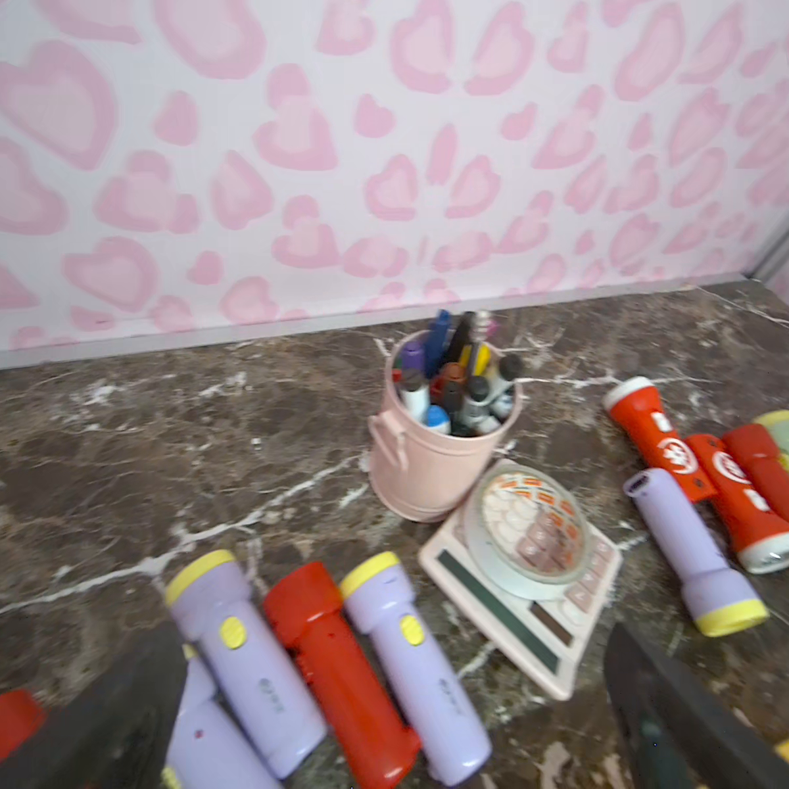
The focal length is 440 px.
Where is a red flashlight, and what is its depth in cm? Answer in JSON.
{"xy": [378, 741], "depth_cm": 24.8}
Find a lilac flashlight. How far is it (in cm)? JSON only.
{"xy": [724, 606], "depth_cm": 31.6}
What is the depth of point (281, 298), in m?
0.48
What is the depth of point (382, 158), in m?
0.40
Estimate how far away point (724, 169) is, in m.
0.55
